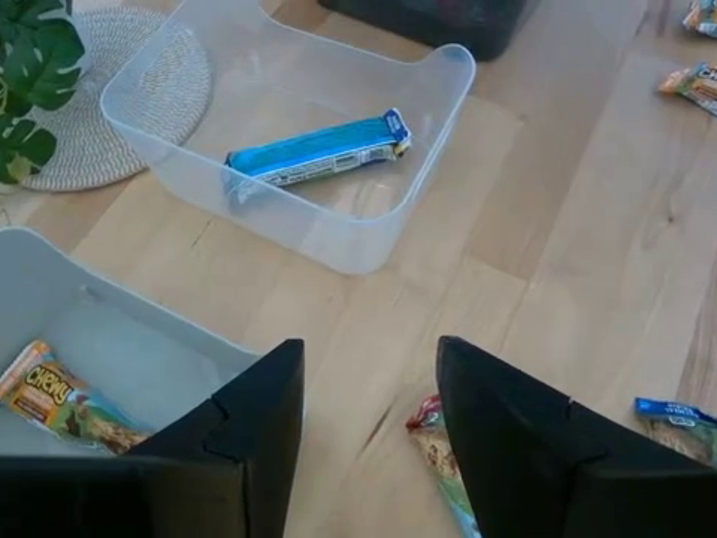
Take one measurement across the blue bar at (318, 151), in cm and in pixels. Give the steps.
Physical size ≈ 3.1 cm
Edge pixels: (313, 132), (325, 176)
Size in the image = √((325 − 313)² + (176 − 132)²) = 46 px
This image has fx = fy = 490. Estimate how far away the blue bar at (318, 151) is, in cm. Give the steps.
Distance = focal length × physical size / size in the image = 490 × 3.1 / 46 = 33.0 cm
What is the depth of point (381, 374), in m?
0.290
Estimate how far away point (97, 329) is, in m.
0.310
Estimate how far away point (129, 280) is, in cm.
32.8
